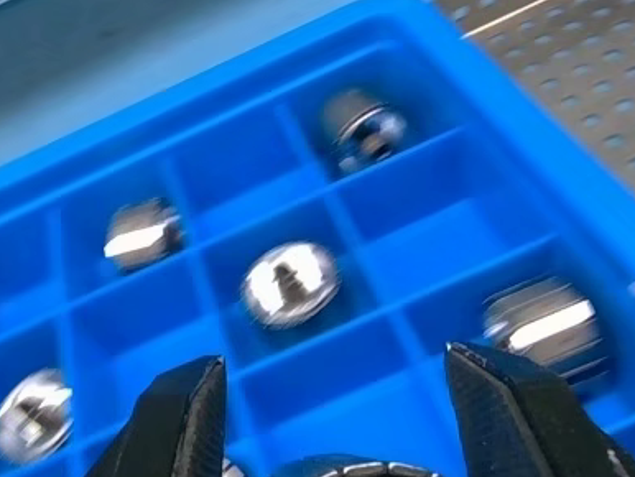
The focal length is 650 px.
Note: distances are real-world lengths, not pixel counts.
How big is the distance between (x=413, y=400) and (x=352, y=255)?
0.055 metres

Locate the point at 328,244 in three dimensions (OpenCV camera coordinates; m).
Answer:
(0.004, 0.002, 0.238)

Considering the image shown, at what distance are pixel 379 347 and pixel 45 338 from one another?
118 mm

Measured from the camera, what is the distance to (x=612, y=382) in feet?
0.611

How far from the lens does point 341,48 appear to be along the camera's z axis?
0.260m

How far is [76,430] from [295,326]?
3.11 inches

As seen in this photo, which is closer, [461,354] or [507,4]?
[461,354]

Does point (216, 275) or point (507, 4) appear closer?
point (216, 275)

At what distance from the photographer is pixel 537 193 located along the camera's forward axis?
0.631 feet

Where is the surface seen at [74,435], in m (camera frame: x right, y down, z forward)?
(-0.077, 0.063, 0.197)

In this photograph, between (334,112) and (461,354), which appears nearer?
(461,354)

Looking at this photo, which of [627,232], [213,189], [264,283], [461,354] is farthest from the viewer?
[213,189]

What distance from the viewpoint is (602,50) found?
0.293m

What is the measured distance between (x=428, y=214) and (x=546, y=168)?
69 millimetres

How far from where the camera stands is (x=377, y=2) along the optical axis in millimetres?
258

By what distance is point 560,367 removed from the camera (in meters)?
0.177

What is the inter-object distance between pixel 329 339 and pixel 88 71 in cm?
29.7

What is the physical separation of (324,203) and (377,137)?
0.039 m

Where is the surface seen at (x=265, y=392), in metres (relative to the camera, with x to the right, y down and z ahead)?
(-0.016, 0.048, 0.198)

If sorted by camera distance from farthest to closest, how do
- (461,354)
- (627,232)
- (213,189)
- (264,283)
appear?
(213,189)
(264,283)
(627,232)
(461,354)

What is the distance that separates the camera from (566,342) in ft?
0.571

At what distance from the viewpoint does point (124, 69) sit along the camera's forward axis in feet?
1.302

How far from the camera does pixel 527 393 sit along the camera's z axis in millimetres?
80
